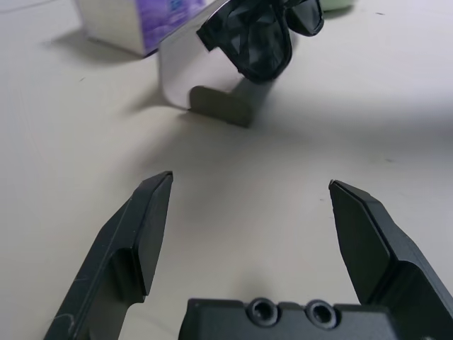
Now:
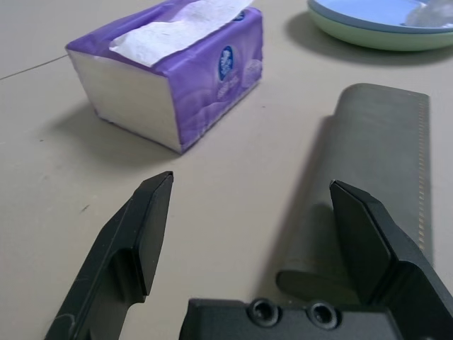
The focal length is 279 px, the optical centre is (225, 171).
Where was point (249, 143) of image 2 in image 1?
hidden
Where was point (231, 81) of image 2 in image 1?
[180, 14]
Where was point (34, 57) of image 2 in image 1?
out of view
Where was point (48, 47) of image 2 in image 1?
out of view
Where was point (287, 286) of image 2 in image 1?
[197, 102]
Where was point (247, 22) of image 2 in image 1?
out of view
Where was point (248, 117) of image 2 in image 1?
hidden
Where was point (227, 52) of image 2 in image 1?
out of view
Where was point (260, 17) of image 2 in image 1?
out of view
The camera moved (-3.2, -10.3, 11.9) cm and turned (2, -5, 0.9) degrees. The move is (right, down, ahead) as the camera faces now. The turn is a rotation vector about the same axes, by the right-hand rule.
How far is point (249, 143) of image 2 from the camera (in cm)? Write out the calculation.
Same point in image 1: hidden, so can't triangulate
Estimated depth ≈ 20.8 cm
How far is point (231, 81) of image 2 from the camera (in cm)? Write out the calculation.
Same point in image 1: (180, 14)
Lens distortion: small
With the camera's turn undone = (180, 14) rotated by (-2, 5, -0.9) degrees = (203, 29)
Disparity in y = 29 - 81 = -52 px
Pixels from centre = 29 - 171 = -142 px
Depth = (focal length · move down - pixels from centre · move ahead) / disparity = (279 · (-10.3) - (-142) · 11.9) / (-52) = (-2873.7 - (-1689.8)) / (-52) = -1183.9 / (-52) = 22.8 cm
